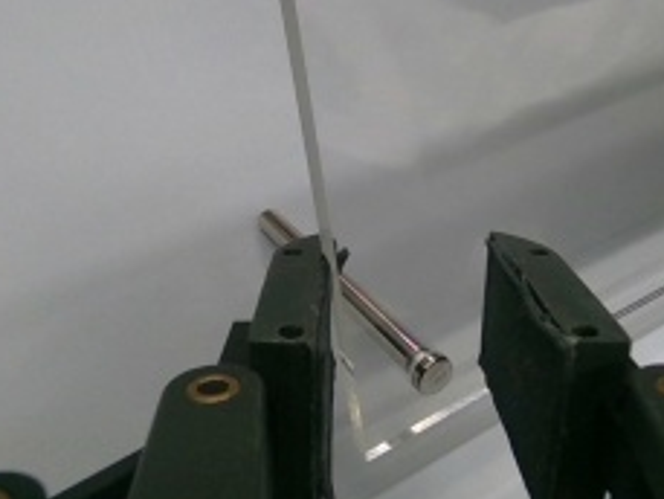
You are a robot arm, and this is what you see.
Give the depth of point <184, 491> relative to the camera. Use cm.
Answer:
about 5.6 cm
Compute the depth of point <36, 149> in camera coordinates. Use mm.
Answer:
about 169 mm
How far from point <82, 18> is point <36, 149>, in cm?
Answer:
about 5.5 cm
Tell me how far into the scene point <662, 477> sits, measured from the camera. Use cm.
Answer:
about 5.9 cm
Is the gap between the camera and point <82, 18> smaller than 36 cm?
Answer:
yep
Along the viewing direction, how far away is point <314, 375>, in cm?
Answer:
about 7.5 cm
